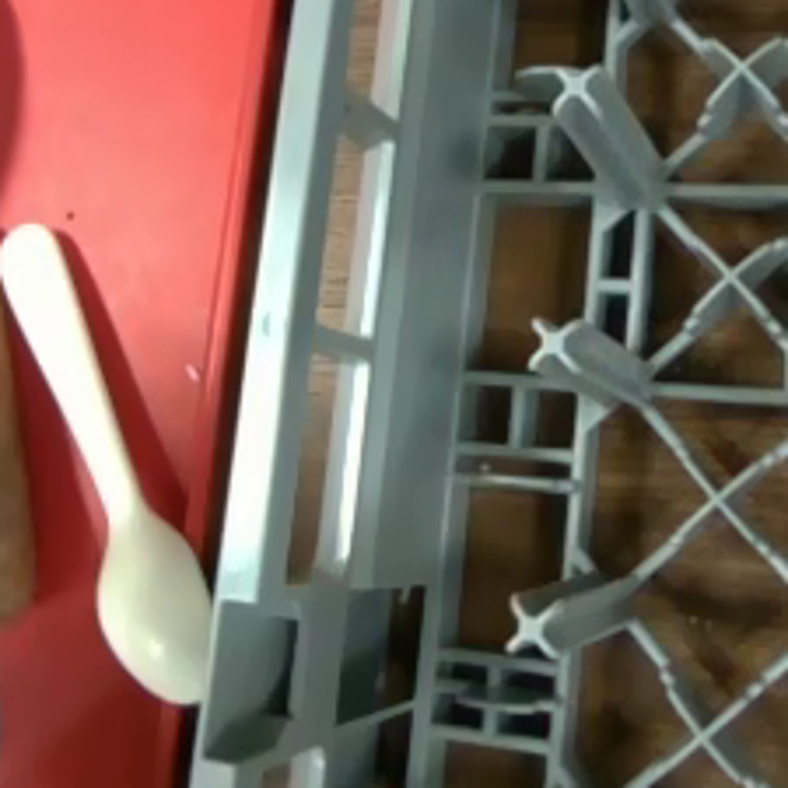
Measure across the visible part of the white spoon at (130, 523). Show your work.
True size ≈ 15.0 cm
Edge pixels: (44, 227), (182, 702)
Size in the image = √((182 − 44)² + (702 − 227)²) = 495 px
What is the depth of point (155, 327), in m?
0.346
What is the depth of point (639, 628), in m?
0.277
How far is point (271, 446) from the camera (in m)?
0.220
